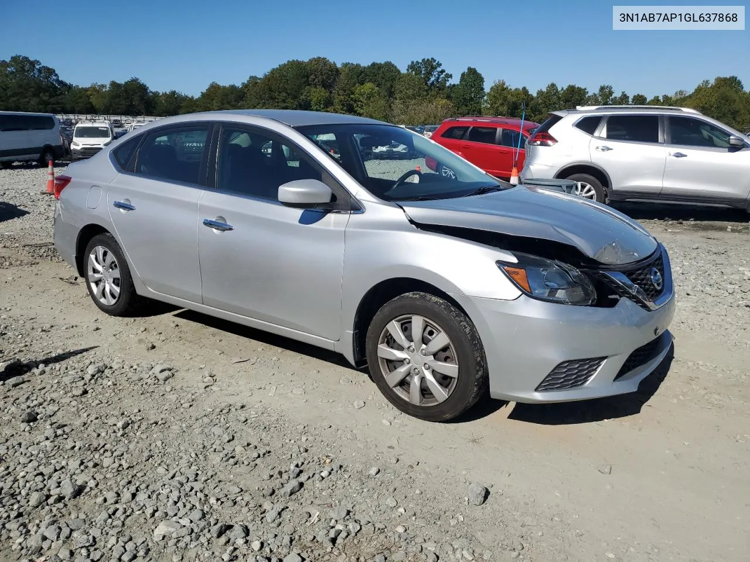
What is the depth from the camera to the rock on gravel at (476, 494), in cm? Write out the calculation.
Edge pixels: (477, 482), (477, 506)
Physical span across the line of sight ≈ 10.9 cm
Span in the image = 506 - 482 = 24 px
Focal length ≈ 650 px
Distance from the camera = focal length × physical span / span in the image = 650 × 10.9 / 24 = 295.2 cm
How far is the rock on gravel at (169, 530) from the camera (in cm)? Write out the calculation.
Edge pixels: (154, 539), (178, 522)
Physical span across the line of sight ≈ 12.4 cm
Span in the image = √((178 - 154)² + (539 - 522)²) = 29 px
Distance from the camera = focal length × physical span / span in the image = 650 × 12.4 / 29 = 277.9 cm
